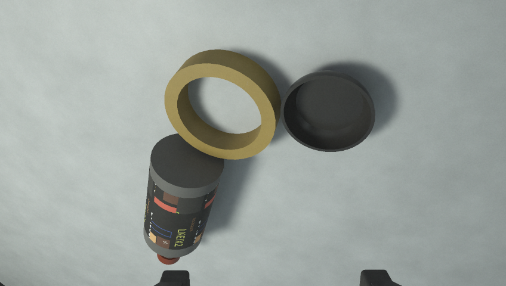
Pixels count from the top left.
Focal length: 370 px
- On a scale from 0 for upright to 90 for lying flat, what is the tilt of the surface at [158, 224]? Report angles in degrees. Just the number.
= 76
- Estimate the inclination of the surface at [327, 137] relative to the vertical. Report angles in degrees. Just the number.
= 29
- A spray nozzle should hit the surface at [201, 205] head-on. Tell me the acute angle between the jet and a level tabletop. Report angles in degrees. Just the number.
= 38
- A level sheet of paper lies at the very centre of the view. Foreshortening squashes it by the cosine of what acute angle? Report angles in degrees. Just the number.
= 43
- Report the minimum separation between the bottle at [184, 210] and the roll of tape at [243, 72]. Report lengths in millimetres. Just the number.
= 4
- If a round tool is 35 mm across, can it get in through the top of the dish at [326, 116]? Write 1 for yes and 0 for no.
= 1
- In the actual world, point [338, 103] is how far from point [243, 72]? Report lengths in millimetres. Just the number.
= 82
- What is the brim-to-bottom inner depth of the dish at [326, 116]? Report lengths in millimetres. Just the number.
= 18
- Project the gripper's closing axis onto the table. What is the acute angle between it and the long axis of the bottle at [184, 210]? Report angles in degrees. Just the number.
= 76
